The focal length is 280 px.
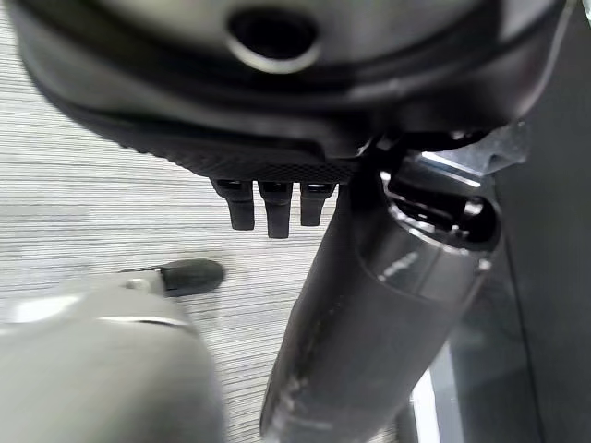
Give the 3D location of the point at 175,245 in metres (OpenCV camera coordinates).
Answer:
(-0.283, 0.031, 0.603)

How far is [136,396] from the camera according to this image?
119 millimetres

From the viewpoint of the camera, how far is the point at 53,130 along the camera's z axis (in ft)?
1.80

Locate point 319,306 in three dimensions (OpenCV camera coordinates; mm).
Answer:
(3, 19, 72)

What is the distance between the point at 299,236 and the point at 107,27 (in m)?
0.67

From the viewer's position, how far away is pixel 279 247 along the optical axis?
0.69m

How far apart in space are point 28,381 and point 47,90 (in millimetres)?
120

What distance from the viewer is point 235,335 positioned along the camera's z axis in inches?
24.43

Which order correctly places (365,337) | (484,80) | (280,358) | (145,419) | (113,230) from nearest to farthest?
(484,80) < (365,337) < (280,358) < (145,419) < (113,230)

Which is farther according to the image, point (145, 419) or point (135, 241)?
point (135, 241)

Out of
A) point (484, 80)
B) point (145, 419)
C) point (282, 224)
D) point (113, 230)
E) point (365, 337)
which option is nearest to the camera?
point (484, 80)

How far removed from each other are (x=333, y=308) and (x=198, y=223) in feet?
2.01

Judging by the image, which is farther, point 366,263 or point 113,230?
point 113,230

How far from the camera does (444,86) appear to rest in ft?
0.15

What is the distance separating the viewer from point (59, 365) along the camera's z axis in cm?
11.9

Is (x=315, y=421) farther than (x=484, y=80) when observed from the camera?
Yes

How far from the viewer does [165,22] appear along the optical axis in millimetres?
41

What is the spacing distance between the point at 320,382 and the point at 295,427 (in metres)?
0.03

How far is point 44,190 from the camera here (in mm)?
529

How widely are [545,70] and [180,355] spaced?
0.17 metres

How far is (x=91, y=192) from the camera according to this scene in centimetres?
55.9

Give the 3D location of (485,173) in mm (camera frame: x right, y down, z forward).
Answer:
(37, -12, 59)

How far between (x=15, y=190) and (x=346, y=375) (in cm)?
71.0
